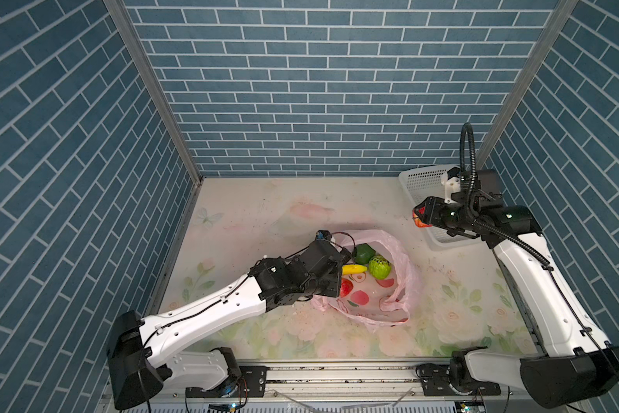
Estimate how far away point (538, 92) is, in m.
0.893
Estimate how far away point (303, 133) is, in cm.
110.8
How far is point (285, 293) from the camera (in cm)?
49.6
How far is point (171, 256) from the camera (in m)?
1.053
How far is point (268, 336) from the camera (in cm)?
82.7
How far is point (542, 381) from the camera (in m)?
0.422
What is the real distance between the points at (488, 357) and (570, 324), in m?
0.227
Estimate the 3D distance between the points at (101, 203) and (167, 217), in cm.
33.1
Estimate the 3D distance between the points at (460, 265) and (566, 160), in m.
0.435
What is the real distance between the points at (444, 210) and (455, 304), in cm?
39.6
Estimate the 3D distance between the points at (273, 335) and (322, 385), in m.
0.188
